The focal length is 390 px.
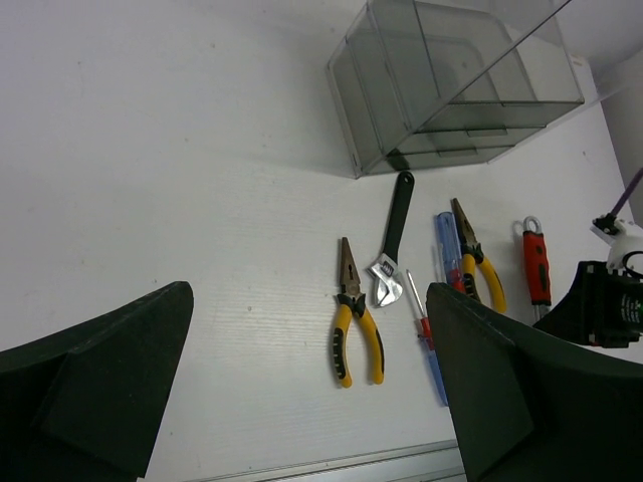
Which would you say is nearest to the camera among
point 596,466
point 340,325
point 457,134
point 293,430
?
point 596,466

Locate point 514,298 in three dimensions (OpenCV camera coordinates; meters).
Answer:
(0.266, 0.073, 0.545)

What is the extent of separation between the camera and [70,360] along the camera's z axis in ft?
0.260

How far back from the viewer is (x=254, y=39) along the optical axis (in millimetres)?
482

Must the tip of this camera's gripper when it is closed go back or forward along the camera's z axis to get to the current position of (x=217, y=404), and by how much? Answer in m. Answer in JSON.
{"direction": "forward", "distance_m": 0.202}

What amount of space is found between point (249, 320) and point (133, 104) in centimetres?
24.8

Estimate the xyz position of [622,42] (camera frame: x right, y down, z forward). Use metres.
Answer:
(0.623, -0.426, 0.812)

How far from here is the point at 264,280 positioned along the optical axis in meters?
0.402

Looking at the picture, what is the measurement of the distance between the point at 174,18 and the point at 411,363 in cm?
47.7

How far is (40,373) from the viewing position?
0.233 feet

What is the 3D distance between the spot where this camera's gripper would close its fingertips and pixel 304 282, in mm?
272

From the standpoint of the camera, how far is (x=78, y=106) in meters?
0.372

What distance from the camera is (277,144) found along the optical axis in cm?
45.4

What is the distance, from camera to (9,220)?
0.323 meters

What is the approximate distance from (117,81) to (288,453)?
40.3cm

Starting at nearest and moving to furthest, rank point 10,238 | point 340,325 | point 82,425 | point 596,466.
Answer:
point 596,466 → point 82,425 → point 10,238 → point 340,325

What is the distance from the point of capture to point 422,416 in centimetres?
43.4

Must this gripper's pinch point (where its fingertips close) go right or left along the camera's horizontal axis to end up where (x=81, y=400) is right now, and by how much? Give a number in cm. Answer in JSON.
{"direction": "left", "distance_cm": 4.6}

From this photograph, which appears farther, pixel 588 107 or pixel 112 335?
pixel 588 107

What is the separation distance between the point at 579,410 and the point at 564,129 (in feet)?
2.683

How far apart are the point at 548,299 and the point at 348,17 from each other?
48.9 centimetres

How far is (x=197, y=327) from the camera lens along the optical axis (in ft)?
1.188

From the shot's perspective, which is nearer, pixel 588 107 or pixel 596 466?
pixel 596 466

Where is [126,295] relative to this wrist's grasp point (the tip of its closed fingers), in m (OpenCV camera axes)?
(-0.169, 0.027, 0.195)

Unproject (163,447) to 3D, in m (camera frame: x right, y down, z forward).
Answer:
(-0.135, 0.168, 0.325)

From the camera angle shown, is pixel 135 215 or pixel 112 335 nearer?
pixel 112 335

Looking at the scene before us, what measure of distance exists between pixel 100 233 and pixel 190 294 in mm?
251
